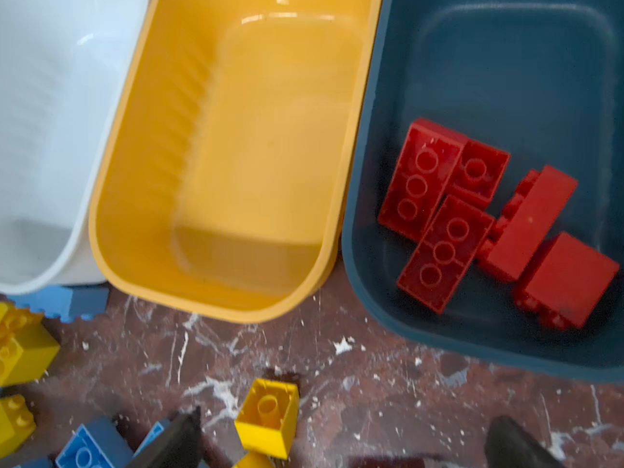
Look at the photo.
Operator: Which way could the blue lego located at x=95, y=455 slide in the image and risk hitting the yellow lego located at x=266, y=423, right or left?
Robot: Right
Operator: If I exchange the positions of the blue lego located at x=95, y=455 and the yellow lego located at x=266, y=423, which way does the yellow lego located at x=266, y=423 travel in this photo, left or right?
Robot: Left
